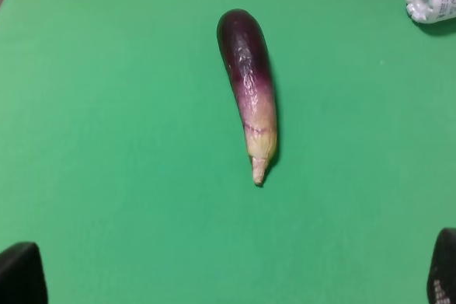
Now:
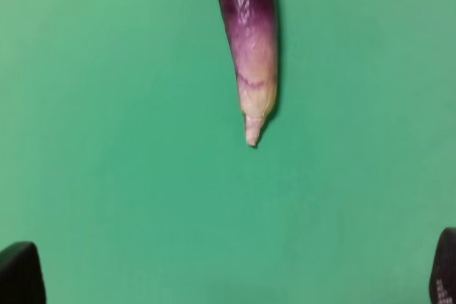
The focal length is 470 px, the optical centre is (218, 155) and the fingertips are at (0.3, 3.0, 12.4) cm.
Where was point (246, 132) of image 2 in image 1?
[253, 171]
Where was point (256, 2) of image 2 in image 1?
[258, 73]
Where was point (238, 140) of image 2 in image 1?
[246, 180]
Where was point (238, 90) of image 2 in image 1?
[245, 137]
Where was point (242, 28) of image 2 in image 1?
[247, 89]
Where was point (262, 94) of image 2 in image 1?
[265, 138]
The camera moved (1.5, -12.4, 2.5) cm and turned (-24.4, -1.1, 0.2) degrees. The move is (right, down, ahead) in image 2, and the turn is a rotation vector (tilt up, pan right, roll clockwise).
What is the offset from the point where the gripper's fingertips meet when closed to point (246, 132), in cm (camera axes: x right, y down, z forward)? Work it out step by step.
Same point in image 1: (253, 171)
Lens distortion: small
Corrected for the turn = (253, 171) rotated by (24.4, 1.1, -0.2) degrees = (265, -40)
Parallax in y = -40 - 132 = -172 px
Pixels from centre = -40 - 155 = -195 px
Depth = (focal length · move down - pixels from centre · move ahead) / parallax = (470 · (-12.4) - (-195) · 2.5) / (-172) = (-5828 - (-487.5)) / (-172) = -5340.5 / (-172) = 31.0 cm
Right of the camera = (x - centre x) · depth / focal length = (246 - 218) · 31.0 / 470 = 1.8 cm
Down from the camera = (y - centre y) · depth / focal length = (132 - 155) · 31.0 / 470 = -1.5 cm
From the fingertips = (right, down, depth) - fingertips = (1.8, -1.5, 31.0) - (0.3, 3.0, 12.4) = (1.5, -4.5, 18.6) cm
Is that point where the fingertips would close? no
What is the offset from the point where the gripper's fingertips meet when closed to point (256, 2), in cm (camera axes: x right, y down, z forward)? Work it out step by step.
Same point in image 1: (258, 73)
Lens distortion: small
Corrected for the turn = (258, 73) rotated by (24.4, 1.1, -0.2) degrees = (275, -166)
Parallax in y = -166 - 2 = -168 px
Pixels from centre = -166 - 155 = -321 px
Depth = (focal length · move down - pixels from centre · move ahead) / parallax = (470 · (-12.4) - (-321) · 2.5) / (-168) = (-5828 - (-802.5)) / (-168) = -5025.5 / (-168) = 29.9 cm
Right of the camera = (x - centre x) · depth / focal length = (256 - 218) · 29.9 / 470 = 2.4 cm
Down from the camera = (y - centre y) · depth / focal length = (2 - 155) · 29.9 / 470 = -9.7 cm
From the fingertips = (right, down, depth) - fingertips = (2.4, -9.7, 29.9) - (0.3, 3.0, 12.4) = (2.1, -12.7, 17.5) cm
Is that point where the fingertips would close? no
